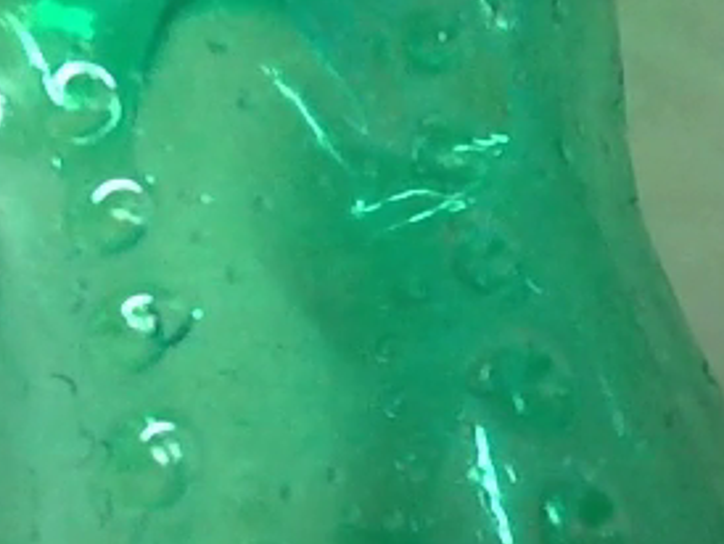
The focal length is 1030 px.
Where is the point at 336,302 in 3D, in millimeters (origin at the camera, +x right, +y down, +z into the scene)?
(-1, 2, 56)

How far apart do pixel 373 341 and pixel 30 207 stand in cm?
2.1

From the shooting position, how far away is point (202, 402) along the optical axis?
0.05 m

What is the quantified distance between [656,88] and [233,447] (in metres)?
0.07

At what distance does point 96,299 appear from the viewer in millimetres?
57

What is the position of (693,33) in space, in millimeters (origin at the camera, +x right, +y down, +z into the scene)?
(35, -25, 108)

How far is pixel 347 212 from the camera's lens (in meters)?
0.06

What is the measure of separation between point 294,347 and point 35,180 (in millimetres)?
18

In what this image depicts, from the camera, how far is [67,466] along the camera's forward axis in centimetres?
5.5

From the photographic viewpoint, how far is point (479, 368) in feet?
0.18

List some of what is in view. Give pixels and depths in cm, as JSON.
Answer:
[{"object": "crushed green plastic bottle", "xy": [307, 439], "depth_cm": 5.3}]

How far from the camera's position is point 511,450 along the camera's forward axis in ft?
0.17

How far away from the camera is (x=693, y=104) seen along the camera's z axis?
10.6cm

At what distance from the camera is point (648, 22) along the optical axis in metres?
0.11
